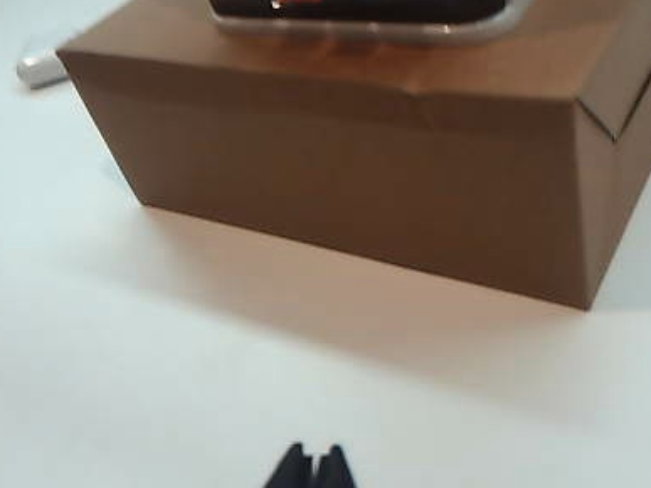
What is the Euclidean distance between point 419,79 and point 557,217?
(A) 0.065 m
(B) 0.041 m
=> A
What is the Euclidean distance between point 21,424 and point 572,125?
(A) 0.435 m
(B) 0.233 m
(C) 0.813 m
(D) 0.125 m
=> B
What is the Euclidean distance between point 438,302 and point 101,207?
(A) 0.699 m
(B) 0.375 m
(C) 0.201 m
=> C
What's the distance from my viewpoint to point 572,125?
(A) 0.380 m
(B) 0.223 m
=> B
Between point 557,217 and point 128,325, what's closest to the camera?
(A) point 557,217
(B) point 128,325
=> A
